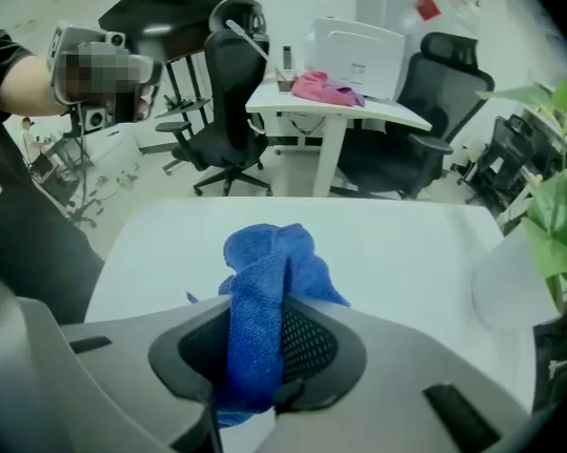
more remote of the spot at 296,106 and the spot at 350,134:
the spot at 350,134
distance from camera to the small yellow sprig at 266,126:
not visible
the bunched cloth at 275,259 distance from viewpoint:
9.8 cm
